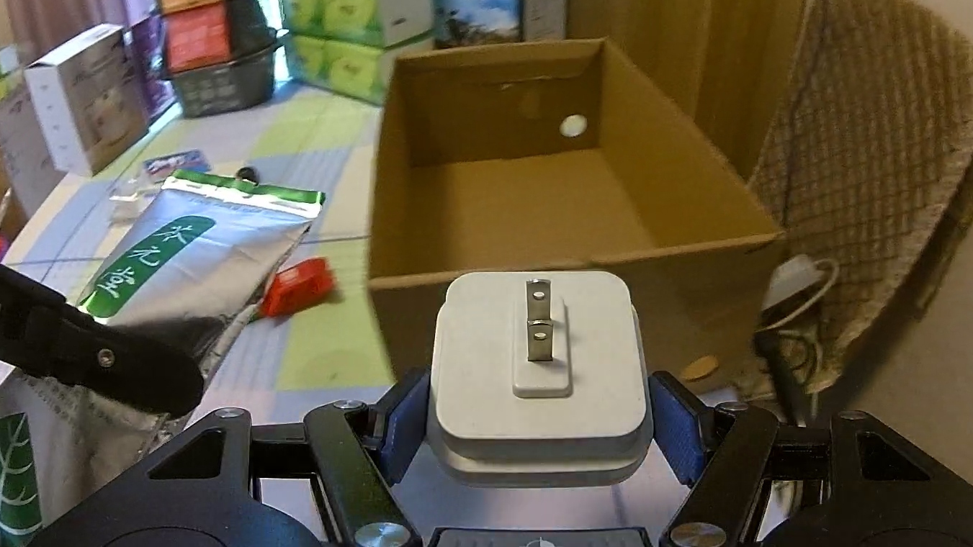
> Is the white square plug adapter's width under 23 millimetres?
No.
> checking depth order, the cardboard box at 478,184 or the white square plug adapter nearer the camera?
The white square plug adapter is closer.
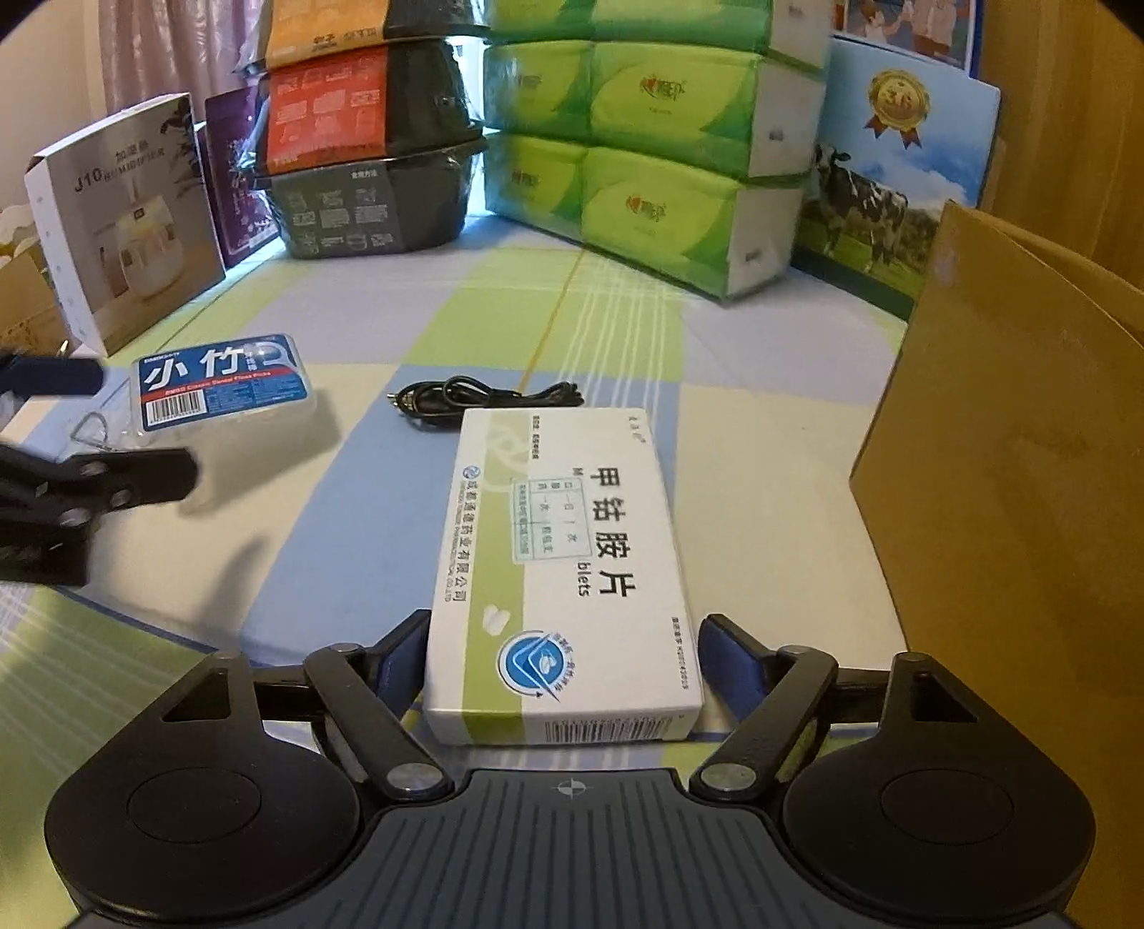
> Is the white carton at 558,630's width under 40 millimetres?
No.
